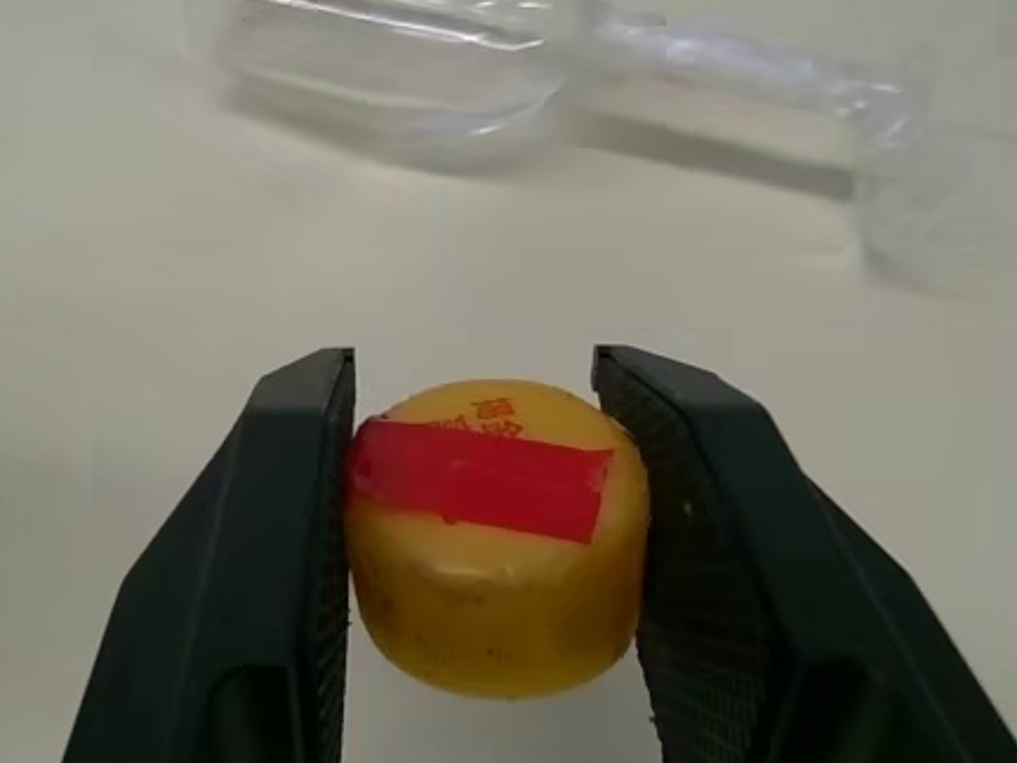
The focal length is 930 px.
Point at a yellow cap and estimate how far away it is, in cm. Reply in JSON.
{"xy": [493, 533], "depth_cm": 7.4}
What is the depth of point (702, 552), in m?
0.070
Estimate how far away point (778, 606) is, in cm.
6.1
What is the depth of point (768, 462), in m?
0.070
